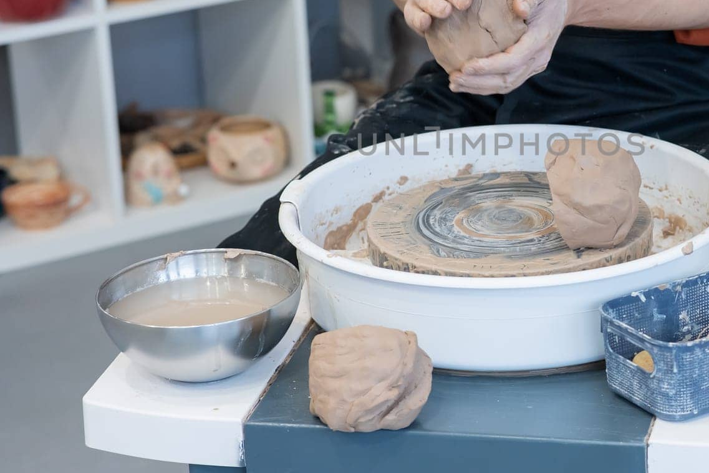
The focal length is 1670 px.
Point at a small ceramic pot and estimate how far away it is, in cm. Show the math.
Location: (247, 148)
Edge pixels: (207, 148), (287, 148)
Size in pixels = 287 - 207 = 80 px
True size ~ 13.0 cm
Distance = focal length * true size / size in pixels = 1670 * 13.0 / 80 = 271.4 cm
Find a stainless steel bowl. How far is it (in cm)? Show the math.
Location: (201, 339)
Edge pixels: (105, 327), (297, 301)
Size in pixels = sqrt((297 - 105)**2 + (327 - 301)**2) = 194 px
True size ~ 17.5 cm
Distance = focal length * true size / size in pixels = 1670 * 17.5 / 194 = 150.6 cm
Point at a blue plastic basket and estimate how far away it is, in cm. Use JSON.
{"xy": [706, 342], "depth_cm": 145.1}
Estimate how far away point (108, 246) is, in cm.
262.0
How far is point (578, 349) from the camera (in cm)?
152.6
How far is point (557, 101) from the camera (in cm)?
189.7
